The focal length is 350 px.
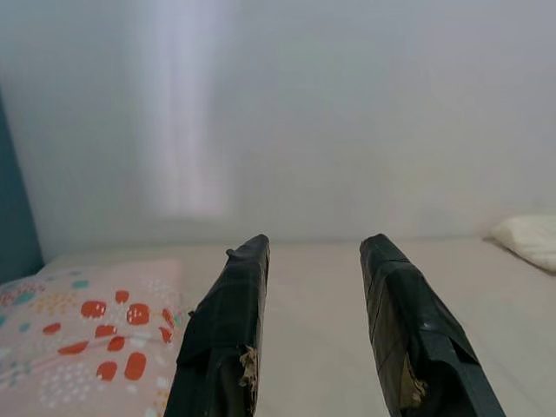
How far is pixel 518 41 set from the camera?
89.6 centimetres

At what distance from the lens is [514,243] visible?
1.001 metres

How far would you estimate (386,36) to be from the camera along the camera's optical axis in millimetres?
843

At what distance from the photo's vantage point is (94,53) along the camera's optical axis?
784 millimetres

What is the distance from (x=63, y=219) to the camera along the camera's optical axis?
2.841 feet

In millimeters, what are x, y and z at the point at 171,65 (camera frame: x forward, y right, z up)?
(807, -244, 315)

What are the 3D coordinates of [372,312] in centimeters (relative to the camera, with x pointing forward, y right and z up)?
(8.8, 2.3, -2.7)

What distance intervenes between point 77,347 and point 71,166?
1.776 feet

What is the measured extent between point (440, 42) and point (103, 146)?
33.68 inches

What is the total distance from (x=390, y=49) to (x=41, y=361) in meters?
0.902

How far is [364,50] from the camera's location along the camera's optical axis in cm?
84.8

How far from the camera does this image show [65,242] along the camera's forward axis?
88.5cm

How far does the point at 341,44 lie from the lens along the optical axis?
2.748ft

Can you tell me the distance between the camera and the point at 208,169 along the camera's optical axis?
89.2 cm

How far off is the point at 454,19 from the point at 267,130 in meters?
0.525

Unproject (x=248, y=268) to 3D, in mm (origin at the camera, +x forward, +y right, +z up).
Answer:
(80, -7, -15)

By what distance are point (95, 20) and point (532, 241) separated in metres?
1.236
